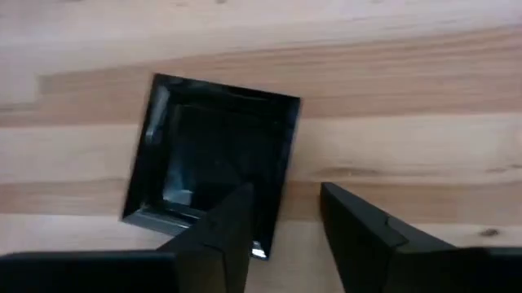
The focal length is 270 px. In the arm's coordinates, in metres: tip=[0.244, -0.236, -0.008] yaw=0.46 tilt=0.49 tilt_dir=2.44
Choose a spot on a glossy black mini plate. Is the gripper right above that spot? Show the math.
Glossy black mini plate: at (218, 129)
Where the gripper would land: (293, 190)
Gap right in the picture ~ -0.030 m
Gap up in the picture ~ 0.026 m
Picture right, in the arm's axes = (cos(yaw), sin(yaw)) = (cos(0.46), sin(0.46)) = (0.896, 0.444)
Picture up, in the arm's axes = (-sin(yaw), cos(yaw)) = (-0.444, 0.896)
Move = gap right * picture right + gap up * picture up = -0.030 * (0.896, 0.444) + 0.026 * (-0.444, 0.896) = (-0.038, 0.010) m
New position = tip + move = (0.244, -0.236) + (-0.038, 0.010) = (0.206, -0.226) m
Distance to move = sqrt((-0.038)**2 + 0.010**2) = 0.039 m
Lined up (within 0.02 m)? 0.039 >= 0.02, so no
